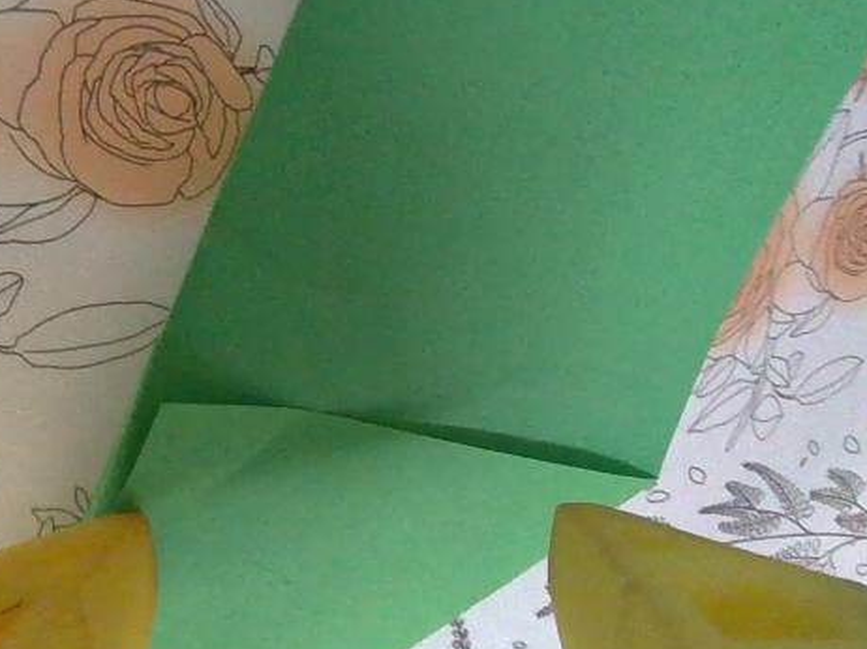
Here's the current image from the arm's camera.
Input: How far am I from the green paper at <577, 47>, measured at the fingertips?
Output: That's about 80 mm.
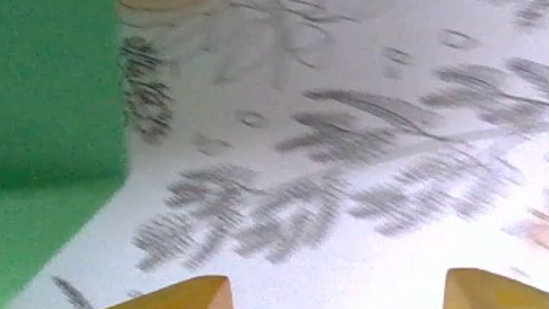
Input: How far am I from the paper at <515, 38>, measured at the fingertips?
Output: That's about 70 mm.
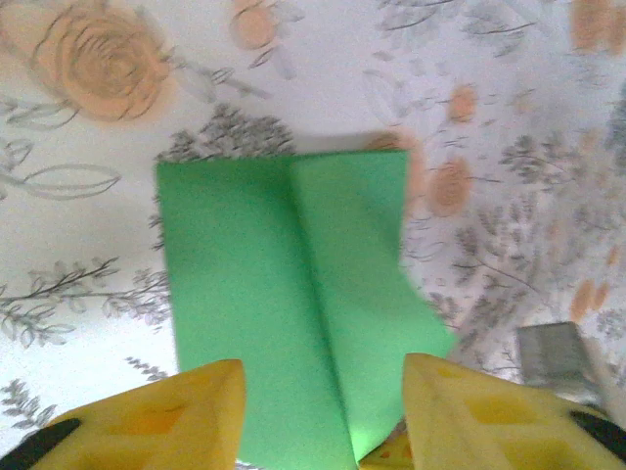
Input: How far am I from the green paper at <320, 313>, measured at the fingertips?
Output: That's about 60 mm.
